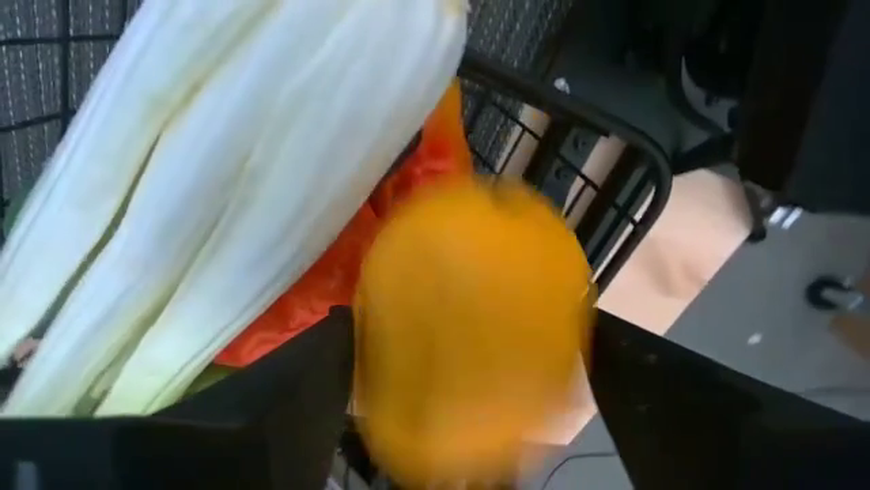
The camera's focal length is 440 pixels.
> Pulling the leek toward the side edge of the photo it's farthest from: left or right?
Right.
> Would at least one of these be false in the camera view: 'the leek is right of the gripper', 'the gripper is left of the leek'?
Yes.
